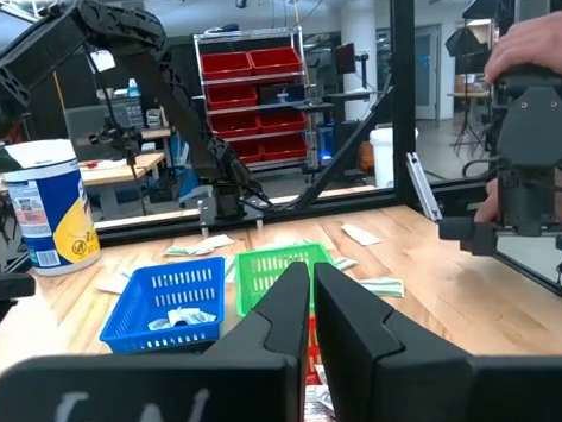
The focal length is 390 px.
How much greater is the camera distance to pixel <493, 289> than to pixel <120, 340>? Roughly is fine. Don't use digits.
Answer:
Twelve centimetres
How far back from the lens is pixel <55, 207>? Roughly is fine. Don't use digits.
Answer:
Fifty-nine centimetres
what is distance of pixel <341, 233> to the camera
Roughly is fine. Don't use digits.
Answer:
Sixty-seven centimetres
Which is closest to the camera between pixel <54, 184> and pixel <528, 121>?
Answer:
Pixel <528, 121>
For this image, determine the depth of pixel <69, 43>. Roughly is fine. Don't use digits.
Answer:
Forty-five centimetres
